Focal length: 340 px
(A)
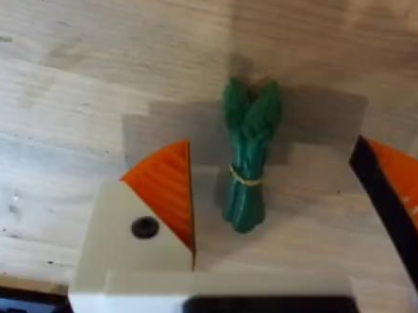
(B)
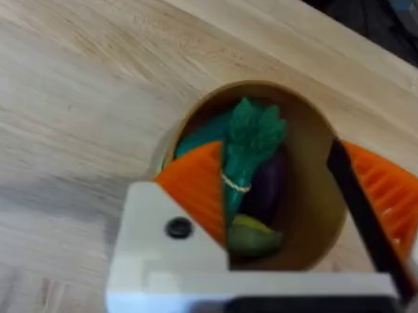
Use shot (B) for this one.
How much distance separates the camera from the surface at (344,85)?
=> Roughly 42.7 cm
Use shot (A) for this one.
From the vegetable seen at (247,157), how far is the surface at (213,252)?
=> Roughly 9.4 cm
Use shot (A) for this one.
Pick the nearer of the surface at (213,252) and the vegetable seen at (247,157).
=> The vegetable seen at (247,157)
